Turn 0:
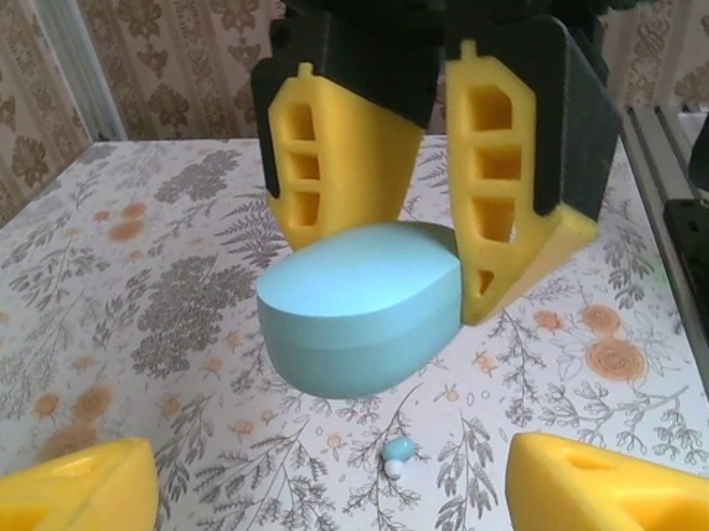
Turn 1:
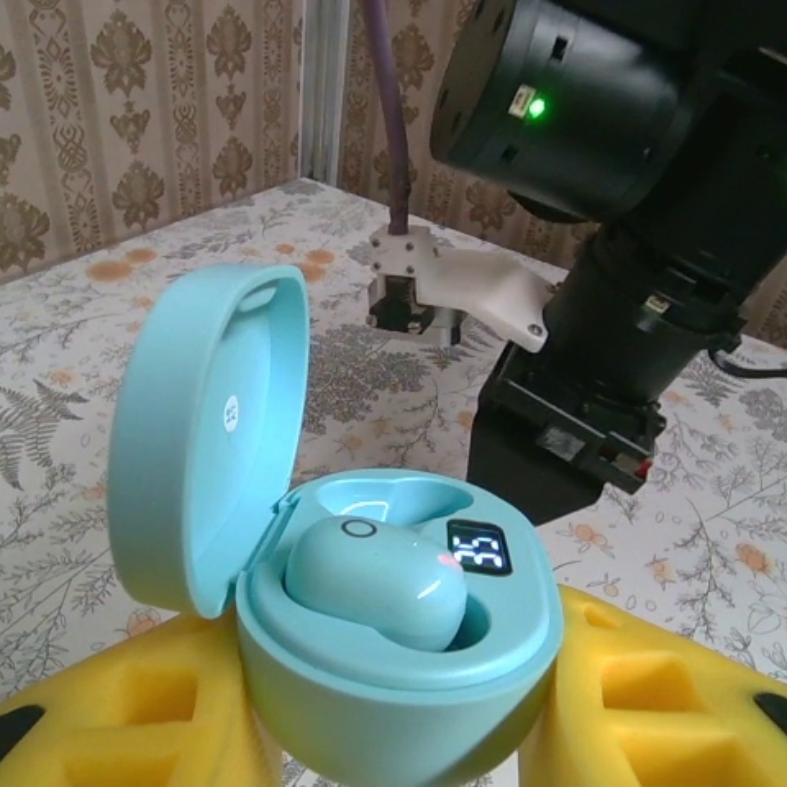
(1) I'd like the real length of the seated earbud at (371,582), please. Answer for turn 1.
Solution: I make the seated earbud at (371,582) about 2.0 cm.
